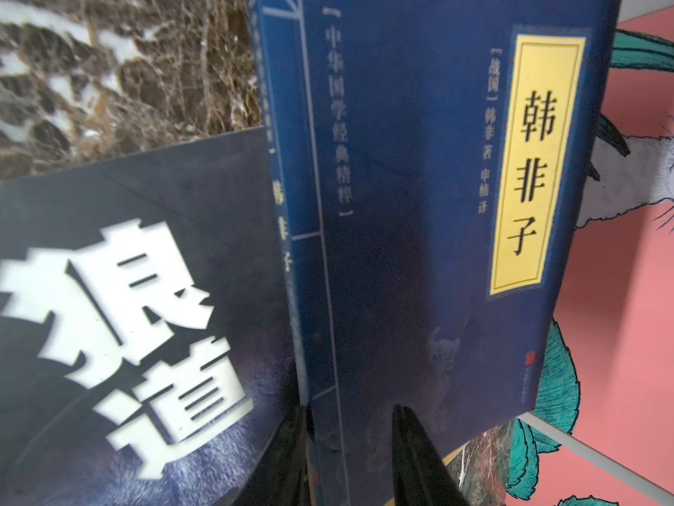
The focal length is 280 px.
1. The surface at 461,204 from the navy book @ 428,219, distance in meters? Return JSON.
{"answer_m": 0.016}
2. The surface at 53,124 from the surface at 103,374, distance in meters? Return JSON.
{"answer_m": 0.079}
3. The surface at 169,471 from the surface at 90,262, distance in meters? Return JSON.
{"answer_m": 0.087}
